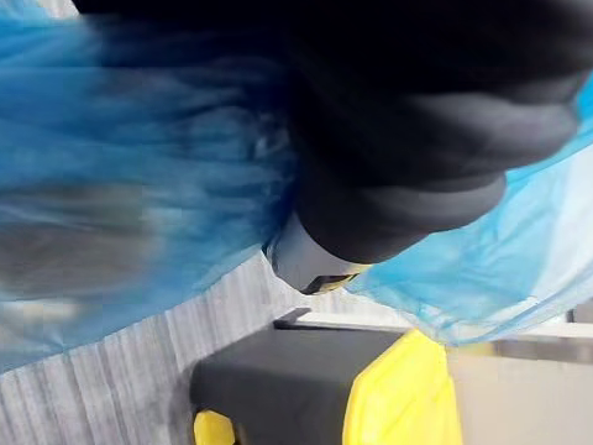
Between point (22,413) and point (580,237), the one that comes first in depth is point (580,237).
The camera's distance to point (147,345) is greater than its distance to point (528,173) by 58 cm.
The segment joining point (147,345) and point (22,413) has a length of 19 cm.
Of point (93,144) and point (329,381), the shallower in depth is point (93,144).
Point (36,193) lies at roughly 9 cm from the camera.
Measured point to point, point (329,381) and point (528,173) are 51 cm apart.
